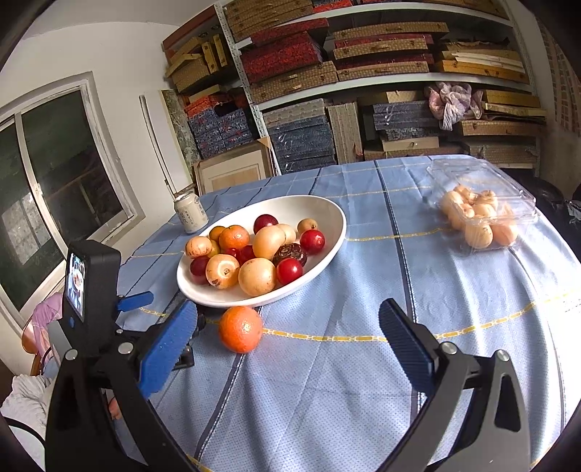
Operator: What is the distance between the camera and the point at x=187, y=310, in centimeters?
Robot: Its depth is about 10.0 centimeters.
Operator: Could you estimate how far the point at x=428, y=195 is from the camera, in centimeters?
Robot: Looks like 34.7 centimeters.
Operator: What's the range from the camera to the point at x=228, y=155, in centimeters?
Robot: I'd say 141.3 centimeters.
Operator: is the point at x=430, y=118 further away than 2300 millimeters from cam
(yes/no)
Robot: no
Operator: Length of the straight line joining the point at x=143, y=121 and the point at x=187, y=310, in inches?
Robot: roughly 66.6 inches
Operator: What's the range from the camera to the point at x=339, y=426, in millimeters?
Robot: Maybe 118 millimeters.
